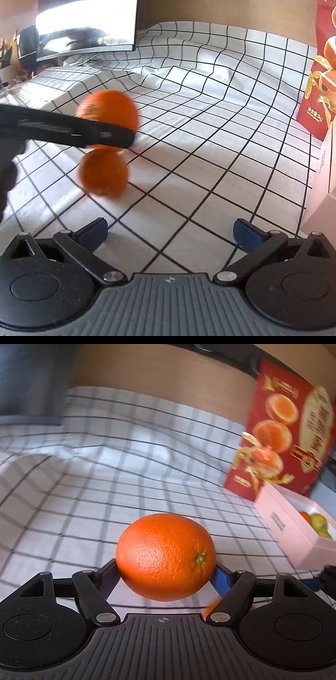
For this image, determine the depth of the spot at 315,578. Roughly is fine. Answer in a sentence.
=> The z-distance from the camera to the spot at 315,578 is 18 cm.
Please tell me the depth of the spot at 74,538 as seen from the camera. Roughly is fine. Answer in a sentence.
=> From where the picture was taken, the spot at 74,538 is about 20 cm away.
From where this photo was taken, how far away is the checked cloth seen at 84,489? Roughly is fine. Answer in a sentence.
=> From the lens, the checked cloth seen at 84,489 is about 29 cm away.
Find the depth of the spot at 18,442. Roughly is fine. Answer in a sentence.
=> From the viewpoint of this photo, the spot at 18,442 is 31 cm away.
What's the distance to the spot at 31,521 from the camera position? Roughly is fine. Answer in a sentence.
=> Measured from the camera, the spot at 31,521 is 19 cm away.
